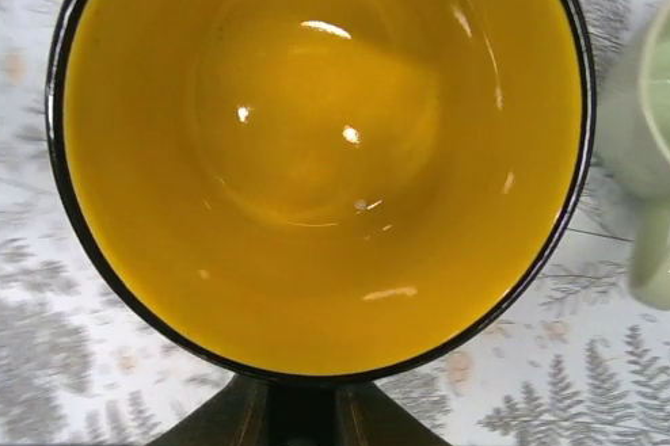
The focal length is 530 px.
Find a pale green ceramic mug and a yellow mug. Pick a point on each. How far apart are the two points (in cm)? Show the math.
Pale green ceramic mug: pixel (659, 164), depth ≈ 17.9 cm
Yellow mug: pixel (319, 157), depth ≈ 14.3 cm
Difference across the image ≈ 11.7 cm
Depth difference = 17.9 - 14.3 = 3.6 cm
Distance = √(difference across the image² + depth difference²) = √(11.7² + 3.6²) = 12.2 cm
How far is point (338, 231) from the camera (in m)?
0.14
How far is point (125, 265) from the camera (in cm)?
9.7
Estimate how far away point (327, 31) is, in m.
0.13
